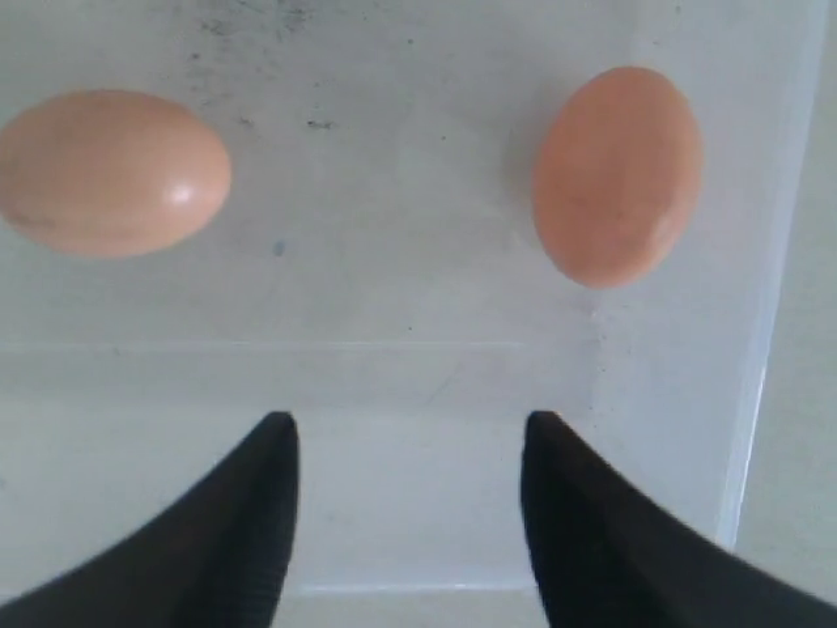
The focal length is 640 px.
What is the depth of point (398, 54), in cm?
19.2
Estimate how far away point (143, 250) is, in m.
0.157
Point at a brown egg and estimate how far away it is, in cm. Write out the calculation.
Position in the image: (114, 173)
Edge pixels: (115, 90), (115, 255)
Apparent span = 255 - 90 = 165 px
Physical span ≈ 3.9 cm
Distance = focal length · physical span / apparent span = 640 · 3.9 / 165 = 15.1 cm
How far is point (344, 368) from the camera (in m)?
0.215
